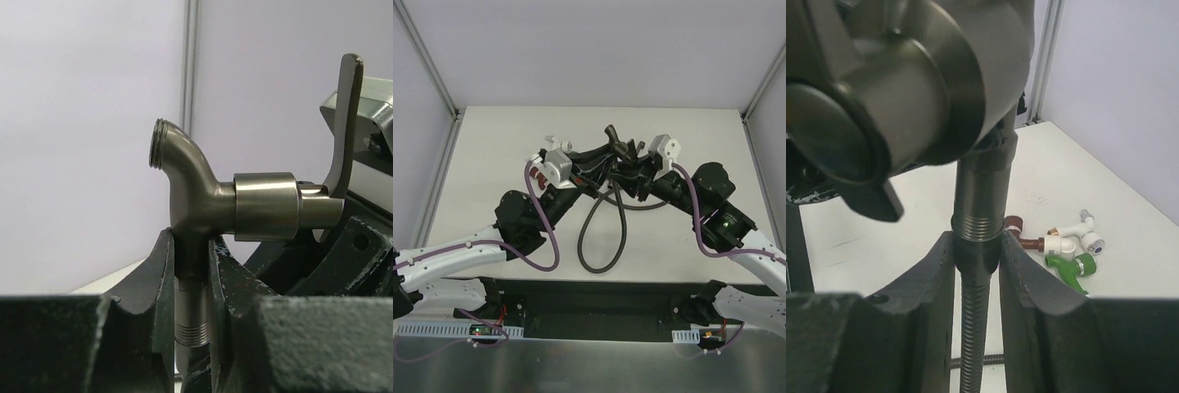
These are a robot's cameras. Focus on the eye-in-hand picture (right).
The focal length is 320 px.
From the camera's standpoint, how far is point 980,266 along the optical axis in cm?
13.2

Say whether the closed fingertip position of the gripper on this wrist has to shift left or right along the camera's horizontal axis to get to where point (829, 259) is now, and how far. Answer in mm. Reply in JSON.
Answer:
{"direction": "left", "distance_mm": 270}

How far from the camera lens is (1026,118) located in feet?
3.289

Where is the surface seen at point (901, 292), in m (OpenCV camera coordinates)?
(-0.020, 0.024, 0.080)

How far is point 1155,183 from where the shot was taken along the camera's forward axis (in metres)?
0.695

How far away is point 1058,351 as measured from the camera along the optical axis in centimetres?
5.1

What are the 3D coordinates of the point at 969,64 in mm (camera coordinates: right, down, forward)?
(-2, -25, 62)

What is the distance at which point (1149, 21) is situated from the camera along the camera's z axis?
0.608 metres

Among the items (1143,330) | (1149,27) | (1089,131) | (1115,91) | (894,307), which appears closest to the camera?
(1143,330)

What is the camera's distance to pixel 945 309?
0.330 feet

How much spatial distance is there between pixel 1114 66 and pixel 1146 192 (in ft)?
0.952

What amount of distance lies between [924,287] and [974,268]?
0.050 meters

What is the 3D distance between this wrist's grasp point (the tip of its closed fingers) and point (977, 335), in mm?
50

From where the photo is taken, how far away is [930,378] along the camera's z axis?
0.074m

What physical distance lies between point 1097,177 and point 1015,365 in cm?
74.7

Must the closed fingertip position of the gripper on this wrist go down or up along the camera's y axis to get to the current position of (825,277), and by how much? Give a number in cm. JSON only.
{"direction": "down", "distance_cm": 11.8}

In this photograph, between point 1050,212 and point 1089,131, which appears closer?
point 1050,212

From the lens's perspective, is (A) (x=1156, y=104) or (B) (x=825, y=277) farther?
(A) (x=1156, y=104)

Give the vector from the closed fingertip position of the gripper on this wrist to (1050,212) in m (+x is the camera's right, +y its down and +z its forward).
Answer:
(0.146, 0.014, 0.531)

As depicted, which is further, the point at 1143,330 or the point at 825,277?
the point at 825,277

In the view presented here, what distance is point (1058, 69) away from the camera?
0.861 metres

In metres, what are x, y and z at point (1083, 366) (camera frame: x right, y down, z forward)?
(0.013, 0.022, 0.040)

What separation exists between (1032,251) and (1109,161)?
0.351 metres

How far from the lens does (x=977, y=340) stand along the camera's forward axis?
0.161 metres

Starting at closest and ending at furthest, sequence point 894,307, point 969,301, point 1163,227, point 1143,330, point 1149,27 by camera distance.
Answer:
point 1143,330
point 894,307
point 969,301
point 1149,27
point 1163,227

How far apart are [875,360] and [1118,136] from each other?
2.606ft

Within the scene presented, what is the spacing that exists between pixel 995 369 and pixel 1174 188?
1.663 feet
